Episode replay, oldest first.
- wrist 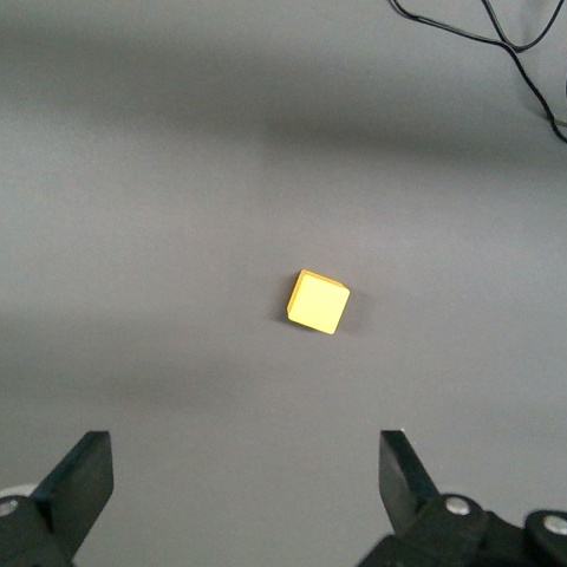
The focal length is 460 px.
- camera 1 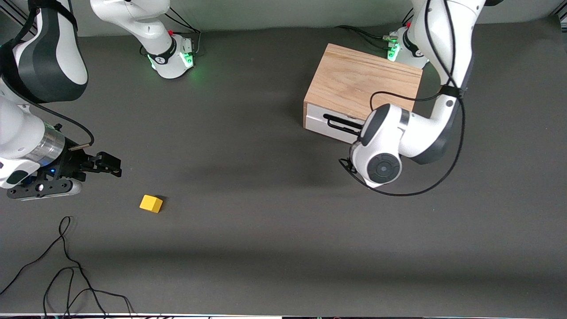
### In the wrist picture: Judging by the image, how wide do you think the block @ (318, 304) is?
57mm

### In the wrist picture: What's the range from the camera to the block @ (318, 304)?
466mm

